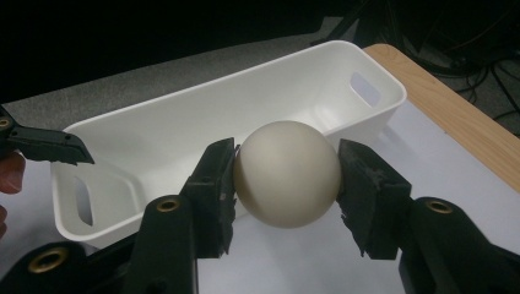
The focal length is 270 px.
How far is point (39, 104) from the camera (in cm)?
123.7
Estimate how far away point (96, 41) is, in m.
1.036
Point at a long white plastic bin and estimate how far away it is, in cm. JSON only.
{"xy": [324, 87], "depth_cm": 31.2}
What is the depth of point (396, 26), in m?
1.242
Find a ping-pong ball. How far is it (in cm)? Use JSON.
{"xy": [286, 168], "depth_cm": 8.8}
